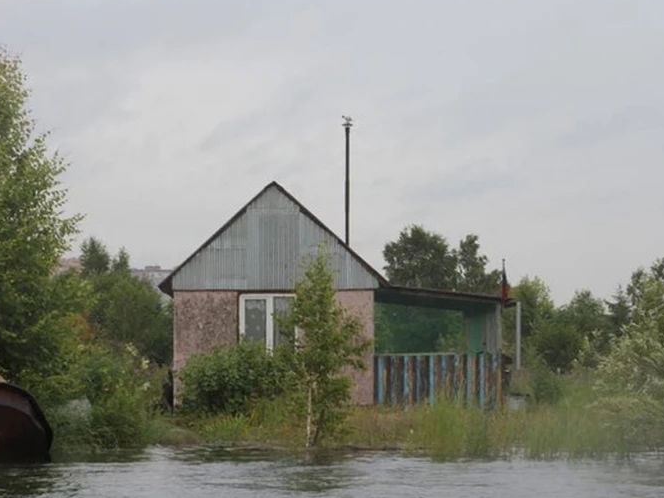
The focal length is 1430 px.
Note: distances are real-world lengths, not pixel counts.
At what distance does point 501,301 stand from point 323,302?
11860 mm

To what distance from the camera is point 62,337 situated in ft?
86.3

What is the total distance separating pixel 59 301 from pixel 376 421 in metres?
6.31

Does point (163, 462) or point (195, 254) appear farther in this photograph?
point (195, 254)

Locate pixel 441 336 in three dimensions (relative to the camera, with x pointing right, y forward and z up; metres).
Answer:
(4.11, 54.19, -3.29)

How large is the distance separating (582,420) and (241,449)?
597 centimetres

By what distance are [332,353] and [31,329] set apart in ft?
18.6

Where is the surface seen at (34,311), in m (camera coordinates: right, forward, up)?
(-5.43, 26.05, -1.14)

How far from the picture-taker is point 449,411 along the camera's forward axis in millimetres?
23161

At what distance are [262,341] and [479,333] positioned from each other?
35.1 ft

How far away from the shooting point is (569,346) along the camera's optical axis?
49838 mm

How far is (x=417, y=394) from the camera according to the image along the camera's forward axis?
110 feet

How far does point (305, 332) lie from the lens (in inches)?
963

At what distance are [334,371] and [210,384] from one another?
21.0 ft

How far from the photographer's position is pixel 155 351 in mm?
56129

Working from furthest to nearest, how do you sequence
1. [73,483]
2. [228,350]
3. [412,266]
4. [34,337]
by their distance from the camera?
[412,266], [228,350], [34,337], [73,483]

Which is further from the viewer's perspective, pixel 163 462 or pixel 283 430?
pixel 283 430

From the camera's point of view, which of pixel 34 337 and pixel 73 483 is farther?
pixel 34 337

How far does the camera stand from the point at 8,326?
25.8 meters

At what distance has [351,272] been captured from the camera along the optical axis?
113ft

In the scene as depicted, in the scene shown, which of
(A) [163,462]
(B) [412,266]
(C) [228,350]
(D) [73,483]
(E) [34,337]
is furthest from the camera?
(B) [412,266]

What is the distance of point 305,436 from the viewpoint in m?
24.8

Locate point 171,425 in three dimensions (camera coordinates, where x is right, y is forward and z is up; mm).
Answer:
(-3225, 28785, -3548)
